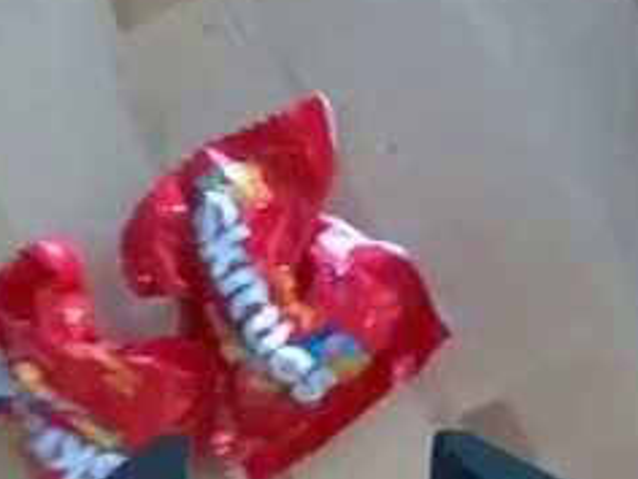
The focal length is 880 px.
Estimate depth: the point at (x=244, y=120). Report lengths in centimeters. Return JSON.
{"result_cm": 22.8}
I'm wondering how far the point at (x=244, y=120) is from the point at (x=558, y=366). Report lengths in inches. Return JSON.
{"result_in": 3.9}
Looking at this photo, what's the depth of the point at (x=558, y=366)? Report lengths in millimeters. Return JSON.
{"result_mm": 213}
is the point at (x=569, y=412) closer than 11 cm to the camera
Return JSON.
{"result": false}
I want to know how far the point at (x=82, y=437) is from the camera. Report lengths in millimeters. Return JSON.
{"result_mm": 207}
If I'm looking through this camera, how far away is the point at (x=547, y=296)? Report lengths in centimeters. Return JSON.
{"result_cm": 21.5}
